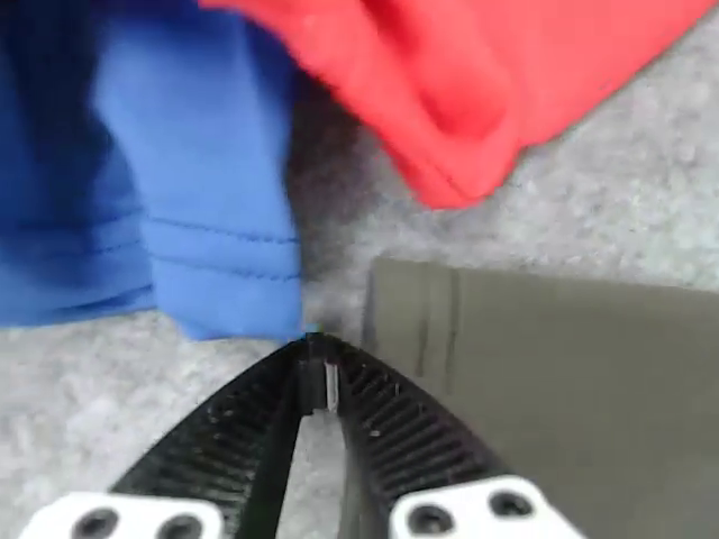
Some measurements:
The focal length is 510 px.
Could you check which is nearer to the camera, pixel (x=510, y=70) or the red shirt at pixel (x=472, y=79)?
the red shirt at pixel (x=472, y=79)
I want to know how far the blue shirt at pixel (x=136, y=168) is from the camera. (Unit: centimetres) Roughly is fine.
10 cm
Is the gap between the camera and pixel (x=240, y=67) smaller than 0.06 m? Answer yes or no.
no
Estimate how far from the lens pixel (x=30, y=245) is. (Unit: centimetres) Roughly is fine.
11 cm
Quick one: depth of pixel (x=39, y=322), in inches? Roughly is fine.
4 in
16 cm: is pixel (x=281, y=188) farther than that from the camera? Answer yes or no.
no
